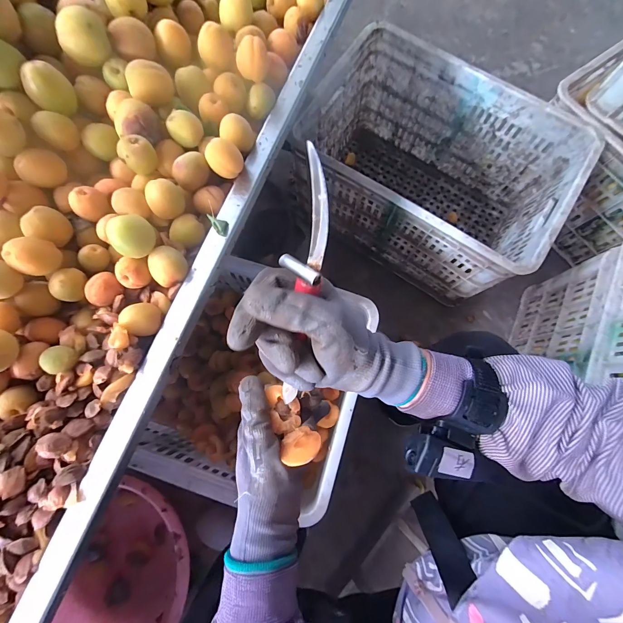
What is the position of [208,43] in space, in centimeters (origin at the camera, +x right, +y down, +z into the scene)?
(-11.7, -30.5, 34.5)

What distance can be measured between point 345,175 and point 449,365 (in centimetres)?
47.1

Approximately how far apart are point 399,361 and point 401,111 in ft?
2.613

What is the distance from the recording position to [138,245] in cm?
30.1

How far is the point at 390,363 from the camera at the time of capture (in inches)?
8.79

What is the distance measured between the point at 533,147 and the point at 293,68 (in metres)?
0.588

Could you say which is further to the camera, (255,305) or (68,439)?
(68,439)

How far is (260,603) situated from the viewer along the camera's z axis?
0.741 feet

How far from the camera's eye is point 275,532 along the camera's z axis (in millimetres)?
242

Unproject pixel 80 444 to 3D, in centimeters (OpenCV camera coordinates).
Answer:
(-21.6, 12.5, 28.4)

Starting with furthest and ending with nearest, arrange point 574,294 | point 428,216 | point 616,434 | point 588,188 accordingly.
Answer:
point 588,188 > point 574,294 > point 428,216 > point 616,434

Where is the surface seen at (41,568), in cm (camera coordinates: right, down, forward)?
(-23.7, 22.5, 26.6)

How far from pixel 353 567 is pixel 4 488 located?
0.632m

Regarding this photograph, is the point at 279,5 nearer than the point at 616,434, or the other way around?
the point at 616,434

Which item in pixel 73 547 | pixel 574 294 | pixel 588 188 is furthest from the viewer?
pixel 588 188

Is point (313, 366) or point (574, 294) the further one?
point (574, 294)

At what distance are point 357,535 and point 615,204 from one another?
905 millimetres

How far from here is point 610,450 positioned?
8.31 inches

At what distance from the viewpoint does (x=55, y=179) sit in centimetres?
32.9

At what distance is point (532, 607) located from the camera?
0.672 ft

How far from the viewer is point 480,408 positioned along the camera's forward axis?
22.9cm

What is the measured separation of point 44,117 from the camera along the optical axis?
1.019 ft

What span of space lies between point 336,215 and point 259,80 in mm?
415
